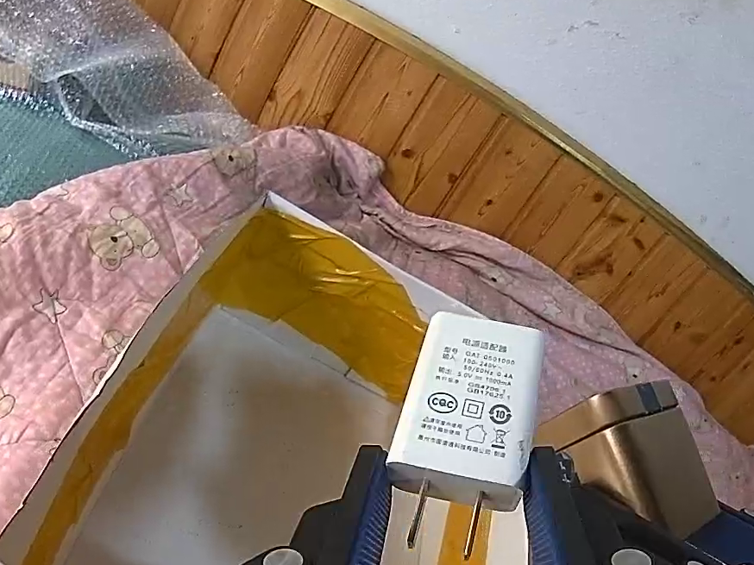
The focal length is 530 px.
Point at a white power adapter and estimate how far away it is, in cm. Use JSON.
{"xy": [468, 407], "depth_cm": 11.8}
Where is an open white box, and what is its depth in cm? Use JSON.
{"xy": [231, 430], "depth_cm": 34.3}
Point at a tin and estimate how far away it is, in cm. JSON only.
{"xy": [636, 454], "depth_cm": 14.2}
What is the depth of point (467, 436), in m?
0.11
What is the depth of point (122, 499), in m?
0.25
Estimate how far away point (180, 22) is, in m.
0.56
